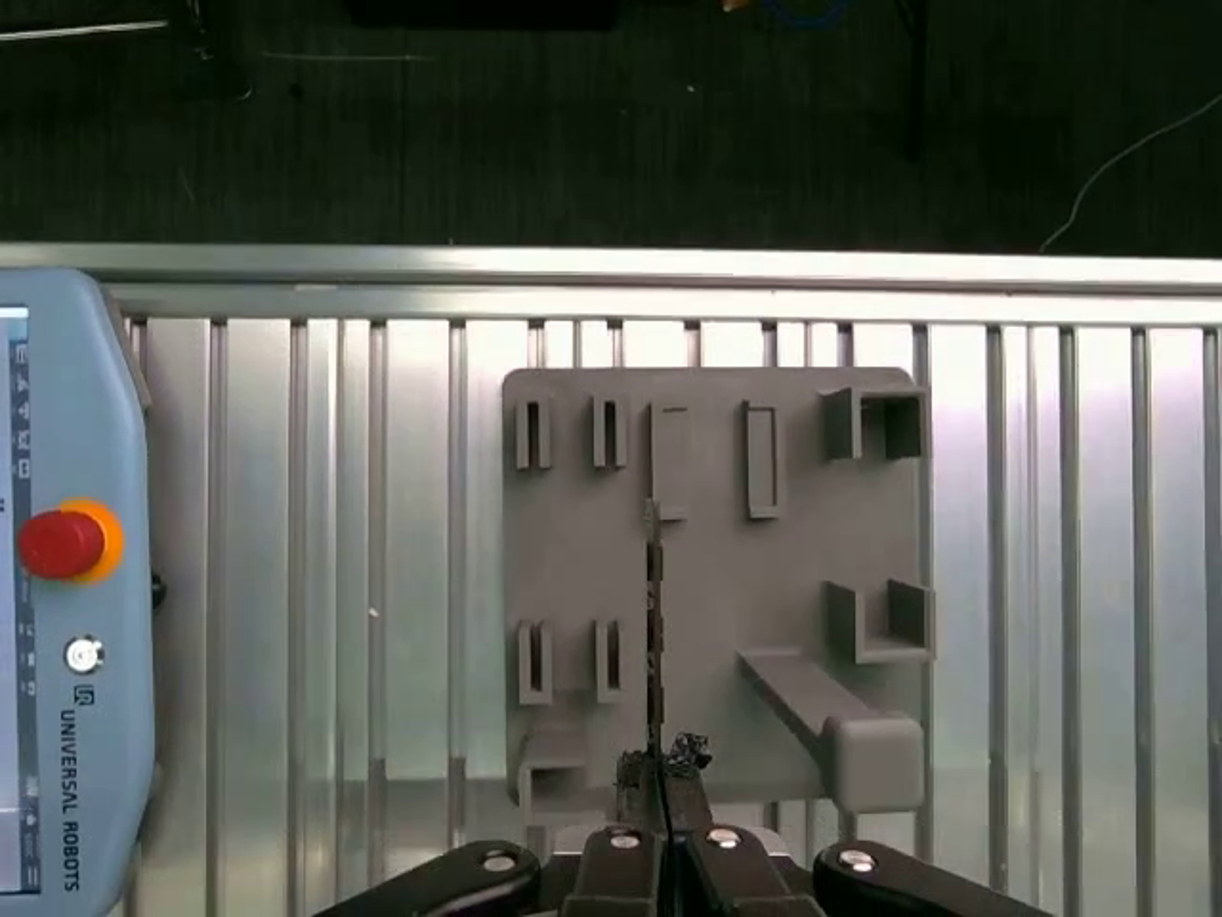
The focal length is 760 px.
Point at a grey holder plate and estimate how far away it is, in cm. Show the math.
Location: (783, 472)
Opposite edges: (714, 369), (723, 801)
Apparent span = √((723 − 714)² + (801 − 369)²) = 432 px
Actual span ≈ 21.5 cm
Distance = focal length × actual span ÷ apparent span = 760 × 21.5 ÷ 432 = 37.8 cm
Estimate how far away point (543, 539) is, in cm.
37.2
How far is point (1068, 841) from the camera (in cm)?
38.6
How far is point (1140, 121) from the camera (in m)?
1.250
